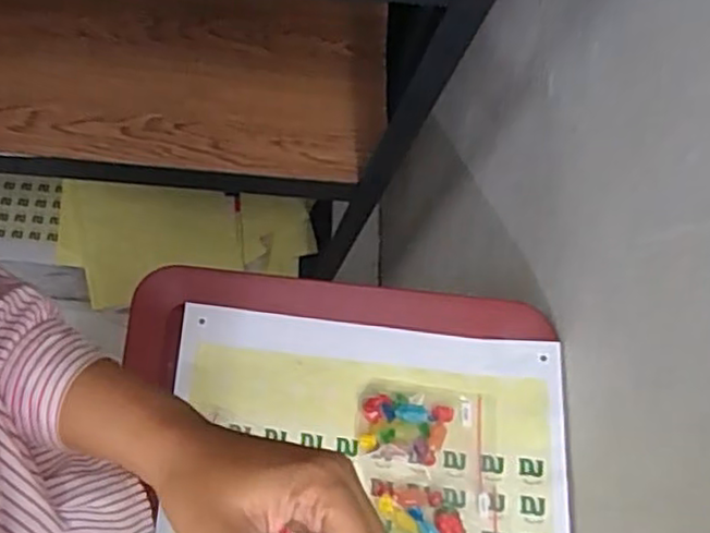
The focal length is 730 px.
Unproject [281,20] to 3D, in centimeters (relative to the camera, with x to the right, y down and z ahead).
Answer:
(-10.2, -32.7, 97.5)

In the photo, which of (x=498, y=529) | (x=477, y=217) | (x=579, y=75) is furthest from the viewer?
(x=477, y=217)

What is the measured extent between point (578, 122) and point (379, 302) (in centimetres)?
23.9

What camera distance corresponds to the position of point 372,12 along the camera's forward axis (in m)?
1.02

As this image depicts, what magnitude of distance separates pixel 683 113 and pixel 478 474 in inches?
12.24

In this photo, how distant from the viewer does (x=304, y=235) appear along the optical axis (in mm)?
1276

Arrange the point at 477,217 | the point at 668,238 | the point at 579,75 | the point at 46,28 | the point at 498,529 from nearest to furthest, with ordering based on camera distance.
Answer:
the point at 668,238 < the point at 498,529 < the point at 579,75 < the point at 46,28 < the point at 477,217

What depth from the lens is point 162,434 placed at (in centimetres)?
29.6

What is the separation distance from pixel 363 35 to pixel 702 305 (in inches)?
24.86

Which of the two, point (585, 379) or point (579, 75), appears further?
point (579, 75)

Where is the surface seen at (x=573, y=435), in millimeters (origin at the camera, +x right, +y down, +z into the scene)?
(168, 135, 626)

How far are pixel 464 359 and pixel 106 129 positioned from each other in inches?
20.31

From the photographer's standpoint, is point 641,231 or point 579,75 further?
point 579,75

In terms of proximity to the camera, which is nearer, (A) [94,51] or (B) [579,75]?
(B) [579,75]

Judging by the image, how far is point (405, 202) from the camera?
1.15 meters

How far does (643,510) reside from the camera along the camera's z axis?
535mm

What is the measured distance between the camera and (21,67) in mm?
883

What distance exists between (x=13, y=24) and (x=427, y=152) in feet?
1.97

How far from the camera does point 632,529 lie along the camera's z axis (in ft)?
1.78

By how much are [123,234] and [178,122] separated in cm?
40.8

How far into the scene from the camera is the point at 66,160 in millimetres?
857

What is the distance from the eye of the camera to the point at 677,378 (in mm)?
528

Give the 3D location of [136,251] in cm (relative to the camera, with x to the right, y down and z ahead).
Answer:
(-38.9, -2.8, 124.6)
